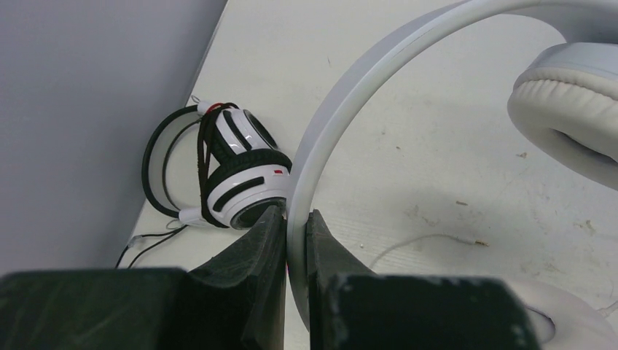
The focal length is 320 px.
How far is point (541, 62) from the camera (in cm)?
12.8
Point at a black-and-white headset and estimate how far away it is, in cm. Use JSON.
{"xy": [243, 187], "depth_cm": 30.7}
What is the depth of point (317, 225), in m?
0.115
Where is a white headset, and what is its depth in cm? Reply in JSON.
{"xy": [562, 106], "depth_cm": 11.8}
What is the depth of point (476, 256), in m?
0.339
